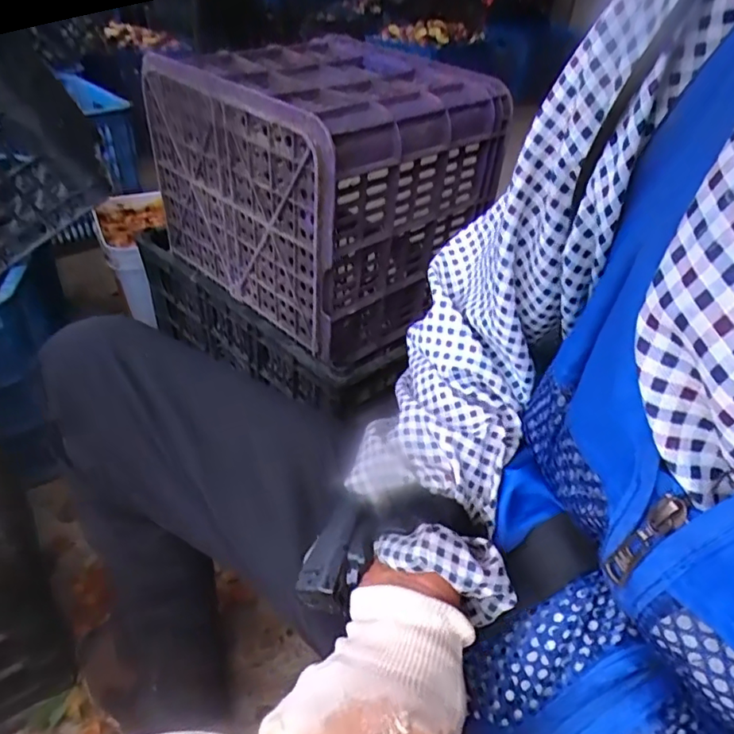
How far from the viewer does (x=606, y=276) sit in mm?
251

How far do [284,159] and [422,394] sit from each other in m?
0.324

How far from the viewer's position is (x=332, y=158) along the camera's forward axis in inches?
20.40

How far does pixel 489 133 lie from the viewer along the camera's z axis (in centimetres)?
68.9

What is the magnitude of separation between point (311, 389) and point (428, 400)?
1.144 ft

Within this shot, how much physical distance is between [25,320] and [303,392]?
14.31 inches

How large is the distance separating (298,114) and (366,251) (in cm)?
16.0

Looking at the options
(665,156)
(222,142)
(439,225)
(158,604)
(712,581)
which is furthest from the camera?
(439,225)

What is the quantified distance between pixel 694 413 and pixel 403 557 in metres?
0.152

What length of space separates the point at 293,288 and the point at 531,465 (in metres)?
0.412

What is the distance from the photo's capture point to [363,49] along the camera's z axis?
31.15 inches

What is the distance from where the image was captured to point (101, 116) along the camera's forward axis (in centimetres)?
126.6

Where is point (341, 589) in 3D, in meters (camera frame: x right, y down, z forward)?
(-0.014, 0.125, 0.310)

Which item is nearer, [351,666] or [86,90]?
[351,666]

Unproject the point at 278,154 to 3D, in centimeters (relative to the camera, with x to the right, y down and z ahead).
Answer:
(-9.1, -21.8, 56.6)

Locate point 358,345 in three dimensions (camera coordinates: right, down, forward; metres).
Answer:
(-0.011, -0.027, 0.721)

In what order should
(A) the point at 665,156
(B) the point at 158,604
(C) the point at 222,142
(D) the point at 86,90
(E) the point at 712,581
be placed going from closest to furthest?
(E) the point at 712,581 → (A) the point at 665,156 → (B) the point at 158,604 → (C) the point at 222,142 → (D) the point at 86,90

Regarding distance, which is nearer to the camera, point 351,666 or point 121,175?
point 351,666

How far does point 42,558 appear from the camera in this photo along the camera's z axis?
2.186ft

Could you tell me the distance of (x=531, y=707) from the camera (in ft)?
0.872

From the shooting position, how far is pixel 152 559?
1.537ft

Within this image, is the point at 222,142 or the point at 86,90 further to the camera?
the point at 86,90

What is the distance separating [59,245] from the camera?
48.36 inches
